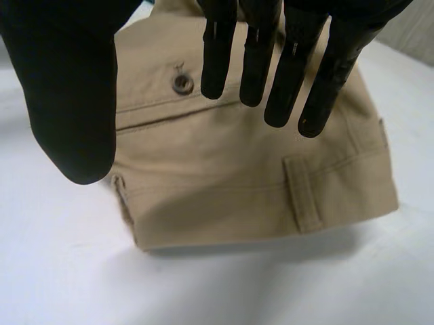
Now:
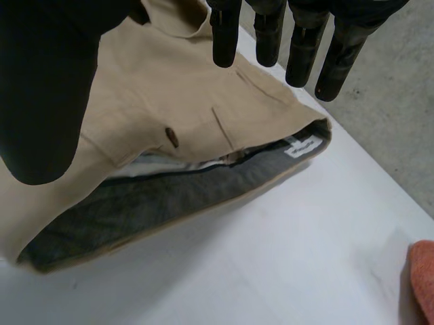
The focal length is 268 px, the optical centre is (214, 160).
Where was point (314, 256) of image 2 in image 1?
out of view
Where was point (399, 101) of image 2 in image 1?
out of view
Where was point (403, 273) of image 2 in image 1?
out of view
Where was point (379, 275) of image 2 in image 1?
out of view
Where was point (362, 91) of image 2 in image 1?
out of view
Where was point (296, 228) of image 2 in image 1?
out of view
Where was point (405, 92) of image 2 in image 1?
out of view
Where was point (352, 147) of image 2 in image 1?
out of view
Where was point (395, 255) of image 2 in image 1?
out of view
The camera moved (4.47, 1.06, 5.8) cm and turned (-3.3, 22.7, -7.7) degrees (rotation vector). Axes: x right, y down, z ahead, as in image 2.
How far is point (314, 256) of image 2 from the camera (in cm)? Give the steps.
In image 1: out of view, so can't triangulate
Depth ≈ 26.0 cm
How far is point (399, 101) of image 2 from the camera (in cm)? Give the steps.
In image 1: out of view, so can't triangulate
Depth ≈ 56.0 cm
